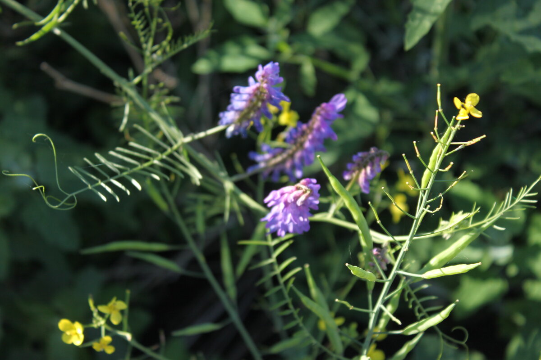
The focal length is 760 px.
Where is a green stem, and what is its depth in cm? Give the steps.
Location: (405, 246)
Edge pixels: (362, 353), (459, 121)
Apparent size = √((459 - 362)² + (353 - 121)²) = 251 px
Physical size ≈ 10.9 cm
Distance = focal length × physical size / apparent size = 760 × 10.9 / 251 = 33.0 cm
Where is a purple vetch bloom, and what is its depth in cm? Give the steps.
Location: (300, 142)
Edge pixels: (263, 175), (346, 101)
Apparent size = √((346 - 263)² + (175 - 101)²) = 111 px
Physical size ≈ 5.9 cm
Distance = focal length × physical size / apparent size = 760 × 5.9 / 111 = 40.4 cm
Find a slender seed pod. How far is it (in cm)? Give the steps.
Location: (352, 210)
Edge pixels: (318, 156), (369, 257)
Apparent size = √((369 - 318)² + (257 - 156)²) = 113 px
Physical size ≈ 5.0 cm
Distance = focal length × physical size / apparent size = 760 × 5.0 / 113 = 33.6 cm
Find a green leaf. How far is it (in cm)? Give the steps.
Location: (128, 246)
Edge pixels: (80, 251), (178, 246)
Apparent size = √((178 - 80)² + (251 - 246)²) = 98 px
Physical size ≈ 5.4 cm
Distance = focal length × physical size / apparent size = 760 × 5.4 / 98 = 41.9 cm
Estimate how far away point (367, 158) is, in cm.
36.8
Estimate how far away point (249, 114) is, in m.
0.389
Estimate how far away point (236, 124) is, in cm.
39.6
